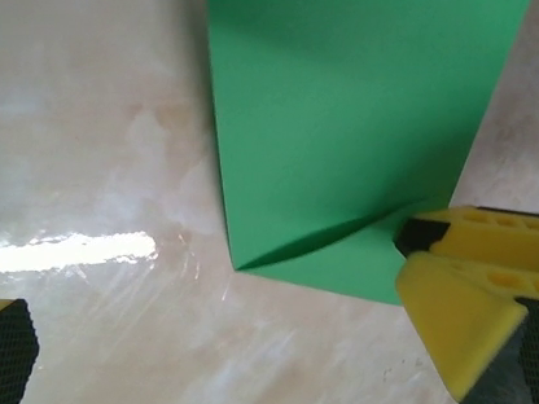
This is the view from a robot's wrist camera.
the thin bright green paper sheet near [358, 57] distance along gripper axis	0.06 metres
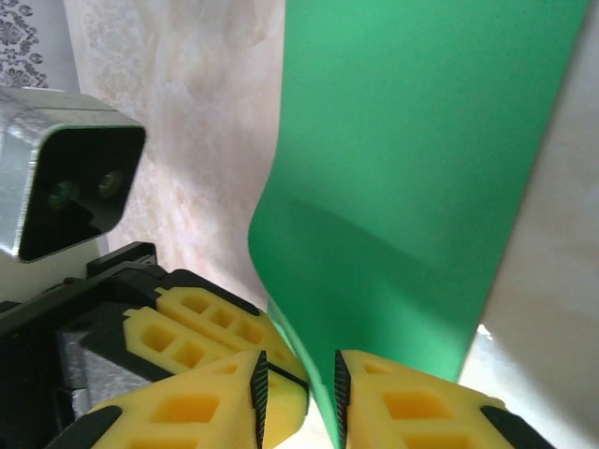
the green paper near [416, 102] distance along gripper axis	0.03 metres
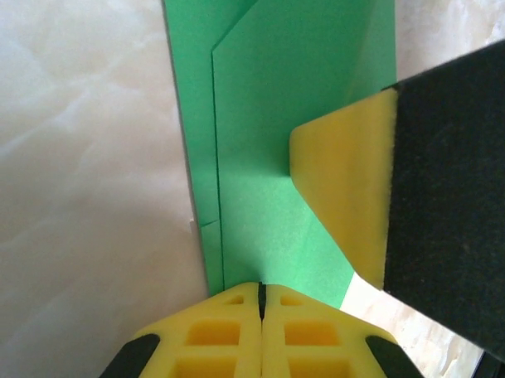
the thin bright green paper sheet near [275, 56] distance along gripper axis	0.02 metres
